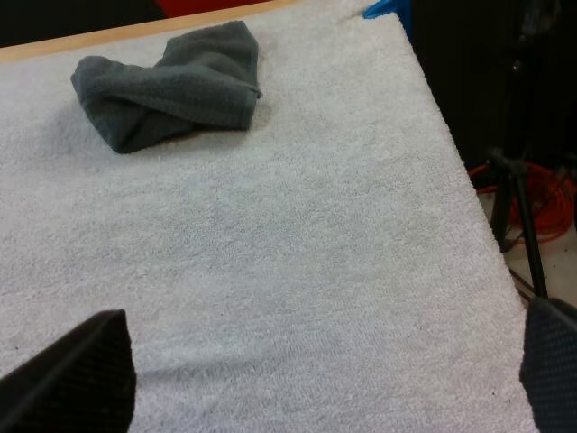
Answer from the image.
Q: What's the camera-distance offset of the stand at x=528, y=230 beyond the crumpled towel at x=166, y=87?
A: I'd say 0.545m.
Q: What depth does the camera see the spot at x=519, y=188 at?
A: Looks like 1.003m.
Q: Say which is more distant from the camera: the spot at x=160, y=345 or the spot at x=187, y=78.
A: The spot at x=187, y=78 is farther.
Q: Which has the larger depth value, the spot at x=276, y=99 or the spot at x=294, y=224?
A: The spot at x=276, y=99, by depth.
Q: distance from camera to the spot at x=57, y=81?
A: The depth is 0.619m.
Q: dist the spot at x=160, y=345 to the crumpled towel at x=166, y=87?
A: 0.234m or so.
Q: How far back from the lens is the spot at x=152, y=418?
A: The depth is 0.340m.
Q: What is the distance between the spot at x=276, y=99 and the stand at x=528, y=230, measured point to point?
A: Looks like 0.680m.
